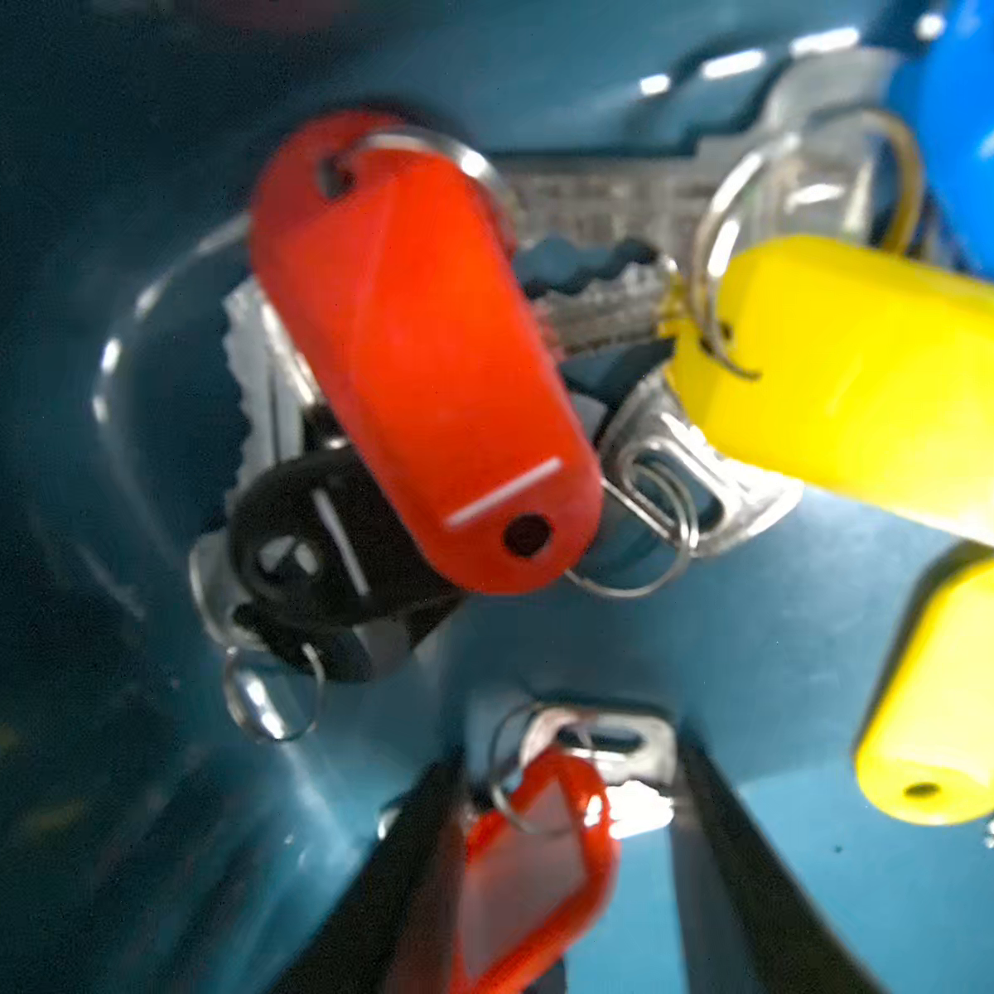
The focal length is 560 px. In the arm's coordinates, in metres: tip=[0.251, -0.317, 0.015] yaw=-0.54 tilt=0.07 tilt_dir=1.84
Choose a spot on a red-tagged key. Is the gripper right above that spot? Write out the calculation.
Red-tagged key: at (542, 869)
Spot straight below the gripper: (556, 794)
Offset right in the picture ≈ -0.002 m
Offset up in the picture ≈ 0.003 m
Picture right, in the arm's axes = (cos(yaw), sin(yaw)) = (cos(-0.54), sin(-0.54)) = (0.858, -0.514)
Picture up, in the arm's axes = (-sin(yaw), cos(yaw)) = (0.514, 0.858)
Move = offset right × picture right + offset up × picture up = -0.002 × (0.858, -0.514) + 0.003 × (0.514, 0.858) = (0.000, 0.004) m
New position = tip + move = (0.251, -0.317) + (0.000, 0.004) = (0.251, -0.313) m
Distance to move = √(0.000² + 0.004²) = 0.004 m
Lined up (within 0.02 m)? 0.004 < 0.02, so yes
